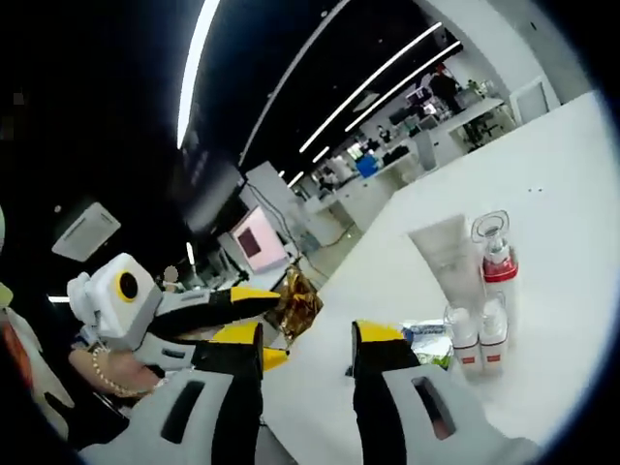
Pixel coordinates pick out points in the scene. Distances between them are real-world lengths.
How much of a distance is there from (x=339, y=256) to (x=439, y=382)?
316.8cm

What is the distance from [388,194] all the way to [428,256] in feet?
8.821

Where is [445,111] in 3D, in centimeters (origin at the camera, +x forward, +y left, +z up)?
(283.3, -273.7, 241.0)

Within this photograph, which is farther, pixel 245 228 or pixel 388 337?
pixel 245 228

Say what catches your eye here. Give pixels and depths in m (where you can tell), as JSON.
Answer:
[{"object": "red-collared pump bottle", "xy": [497, 260]}, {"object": "gold sachet", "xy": [301, 302], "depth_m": 0.141}, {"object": "white tube", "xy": [448, 260], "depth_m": 0.154}]

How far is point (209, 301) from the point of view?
0.562 ft

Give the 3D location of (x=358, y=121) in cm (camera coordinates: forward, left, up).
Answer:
(519.5, -151.6, 325.5)

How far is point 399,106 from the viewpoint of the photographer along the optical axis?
14.330 feet

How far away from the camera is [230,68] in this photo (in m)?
1.742

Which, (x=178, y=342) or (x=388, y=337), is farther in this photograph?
(x=178, y=342)

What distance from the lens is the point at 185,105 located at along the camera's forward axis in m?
1.480

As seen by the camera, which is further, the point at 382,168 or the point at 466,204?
the point at 382,168

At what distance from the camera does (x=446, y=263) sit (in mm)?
157

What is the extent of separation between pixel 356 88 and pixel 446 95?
2.207 meters

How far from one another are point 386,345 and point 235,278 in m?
1.462

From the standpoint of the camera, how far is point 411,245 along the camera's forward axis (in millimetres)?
523

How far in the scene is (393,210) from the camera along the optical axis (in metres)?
0.875

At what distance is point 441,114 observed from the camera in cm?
298.8
